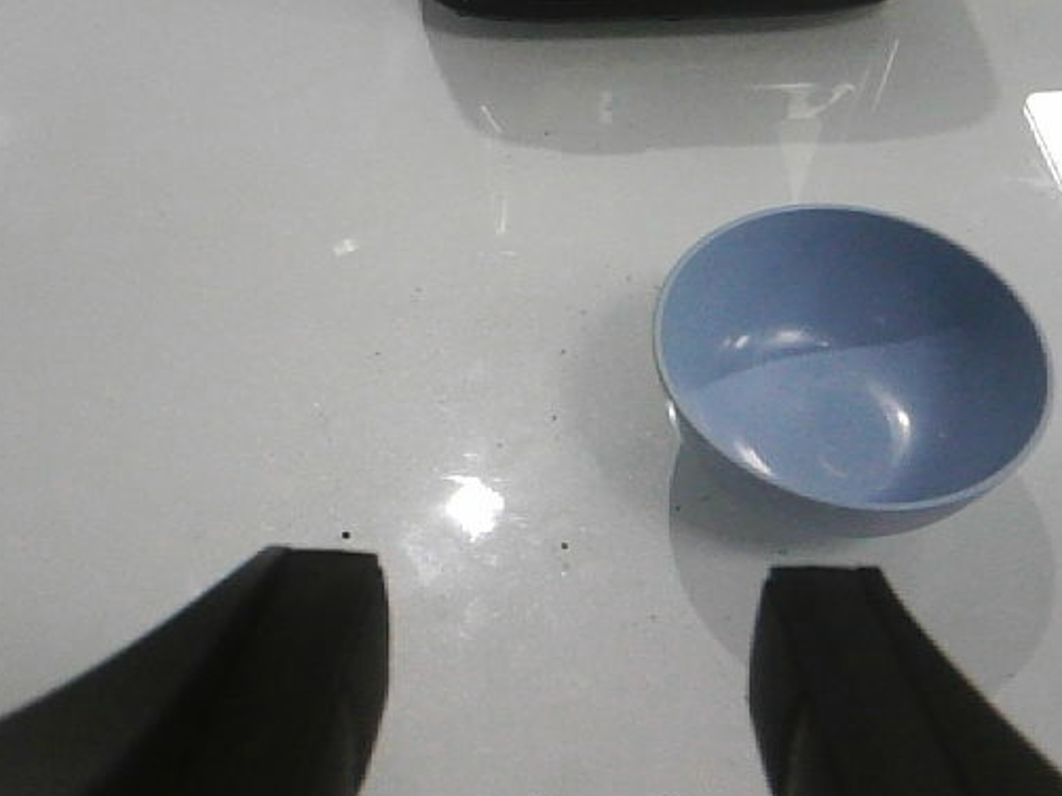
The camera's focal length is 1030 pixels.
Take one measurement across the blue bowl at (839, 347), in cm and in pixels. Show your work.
Physical span ≈ 13.2 cm
Edge pixels: (661, 295), (1042, 422)
Apparent span = sqrt((1042 - 661)^2 + (422 - 295)^2) = 402 px
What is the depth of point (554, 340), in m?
0.425
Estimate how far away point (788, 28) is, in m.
0.560
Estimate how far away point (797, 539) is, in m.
0.371
